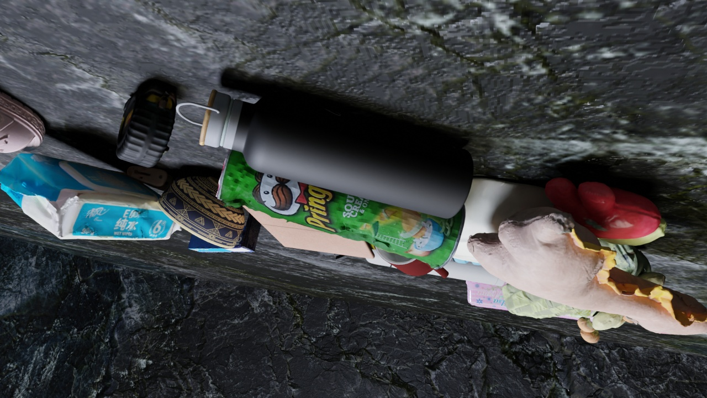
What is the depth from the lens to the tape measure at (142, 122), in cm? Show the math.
Edge pixels: (158, 79), (137, 165)
Real size parallel to the image plane ≈ 7.4 cm
Size in pixels = √((158 − 137)² + (165 − 79)²) = 89 px
Focal length ≈ 510 px
Depth = focal length × real size / size in pixels = 510 × 7.4 / 89 = 42.4 cm
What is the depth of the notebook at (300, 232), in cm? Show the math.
Edge pixels: (253, 217), (372, 252)
Real size parallel to the image plane ≈ 16.2 cm
Size in pixels = √((372 − 253)² + (252 − 217)²) = 124 px
Depth = focal length × real size / size in pixels = 510 × 16.2 / 124 = 66.6 cm
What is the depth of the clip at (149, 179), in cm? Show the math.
Edge pixels: (129, 166), (168, 186)
Real size parallel to the image plane ≈ 5.7 cm
Size in pixels = √((168 − 129)² + (186 − 166)²) = 44 px
Depth = focal length × real size / size in pixels = 510 × 5.7 / 44 = 66.1 cm
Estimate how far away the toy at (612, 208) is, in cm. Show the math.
Edge pixels: (545, 192), (664, 230)
Real size parallel to the image plane ≈ 11.4 cm
Size in pixels = √((664 − 545)² + (230 − 192)²) = 125 px
Depth = focal length × real size / size in pixels = 510 × 11.4 / 125 = 46.5 cm
